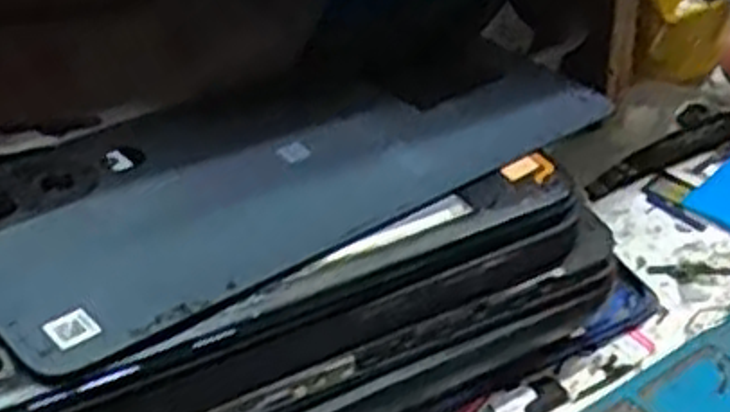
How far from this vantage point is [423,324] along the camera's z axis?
245 millimetres

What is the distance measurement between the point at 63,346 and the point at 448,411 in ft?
0.376

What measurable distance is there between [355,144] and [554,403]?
87 millimetres

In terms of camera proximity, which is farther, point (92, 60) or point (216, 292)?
point (92, 60)

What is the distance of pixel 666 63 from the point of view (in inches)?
15.02

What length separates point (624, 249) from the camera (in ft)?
1.084

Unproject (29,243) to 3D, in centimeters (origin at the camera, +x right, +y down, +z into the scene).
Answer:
(-7.0, 0.8, 22.8)

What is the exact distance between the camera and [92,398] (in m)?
0.204

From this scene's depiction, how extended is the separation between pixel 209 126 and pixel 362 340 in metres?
0.069

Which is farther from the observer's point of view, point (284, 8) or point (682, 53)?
point (682, 53)

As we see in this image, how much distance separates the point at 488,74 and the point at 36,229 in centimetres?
12.4

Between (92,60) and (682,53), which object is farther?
(682,53)

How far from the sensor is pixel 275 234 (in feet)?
0.761

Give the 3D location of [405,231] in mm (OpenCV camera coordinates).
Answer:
(9, 6, 236)

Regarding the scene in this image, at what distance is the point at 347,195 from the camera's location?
24.5cm

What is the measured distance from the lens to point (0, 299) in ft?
0.698

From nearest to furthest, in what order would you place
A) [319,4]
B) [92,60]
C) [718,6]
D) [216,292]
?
[216,292] < [92,60] < [319,4] < [718,6]

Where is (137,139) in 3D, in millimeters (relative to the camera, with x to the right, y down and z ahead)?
(-55, -16, 263)

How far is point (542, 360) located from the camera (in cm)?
29.2

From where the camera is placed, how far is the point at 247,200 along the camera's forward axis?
0.242 metres

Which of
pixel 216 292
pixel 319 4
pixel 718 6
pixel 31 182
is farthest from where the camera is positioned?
pixel 718 6

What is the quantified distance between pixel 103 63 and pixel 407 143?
3.39 inches

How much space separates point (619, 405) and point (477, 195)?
2.97 inches
